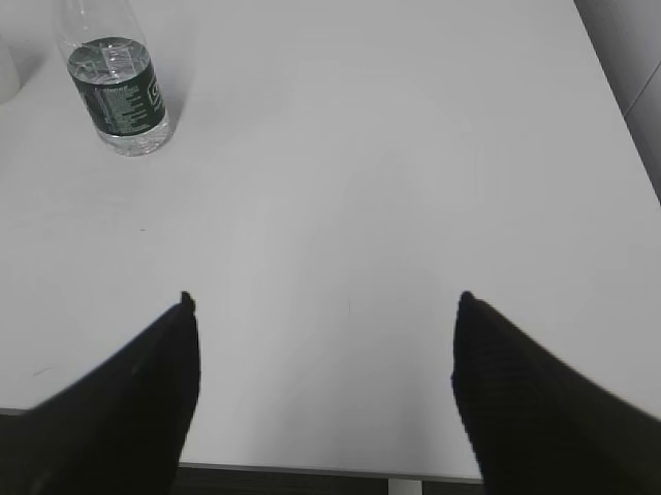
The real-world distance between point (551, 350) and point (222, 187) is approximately 28.7 centimetres.
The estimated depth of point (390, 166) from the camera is 45.5 centimetres.
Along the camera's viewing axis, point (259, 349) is 35.5 centimetres out.
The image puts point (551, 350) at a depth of 36.6 centimetres.
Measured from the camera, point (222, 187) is 43.2 centimetres away.
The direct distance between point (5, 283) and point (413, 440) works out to 30.9 centimetres.
